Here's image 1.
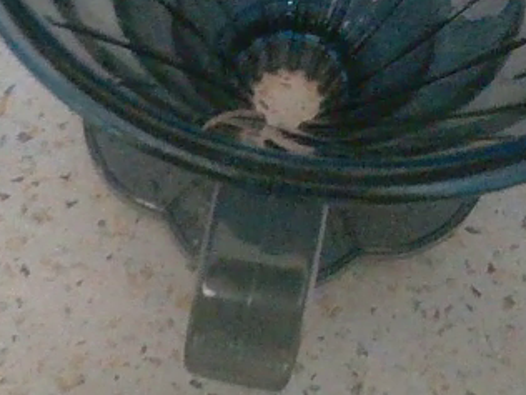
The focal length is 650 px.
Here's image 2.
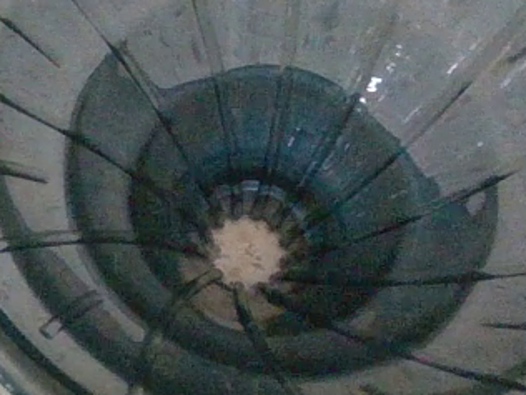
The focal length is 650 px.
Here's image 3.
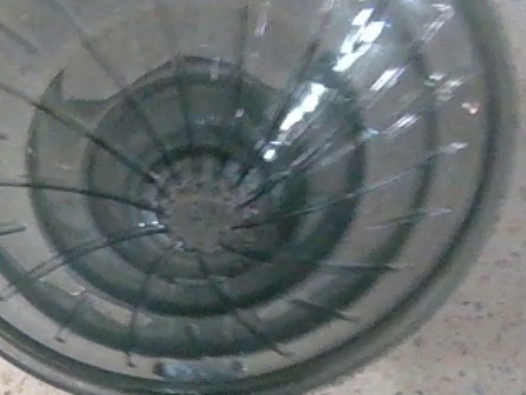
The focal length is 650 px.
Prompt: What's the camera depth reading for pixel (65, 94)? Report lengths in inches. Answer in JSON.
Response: {"answer_in": 5.8}

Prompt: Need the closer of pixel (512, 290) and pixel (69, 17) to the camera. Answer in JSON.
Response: {"answer": "pixel (69, 17)"}

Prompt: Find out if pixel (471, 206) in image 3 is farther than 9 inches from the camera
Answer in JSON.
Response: {"answer": false}

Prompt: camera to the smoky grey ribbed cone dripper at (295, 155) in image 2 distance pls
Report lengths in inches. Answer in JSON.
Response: {"answer_in": 6.0}

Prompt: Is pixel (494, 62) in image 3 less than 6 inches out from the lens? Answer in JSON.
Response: {"answer": true}

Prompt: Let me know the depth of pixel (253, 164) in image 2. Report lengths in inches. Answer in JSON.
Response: {"answer_in": 6.1}

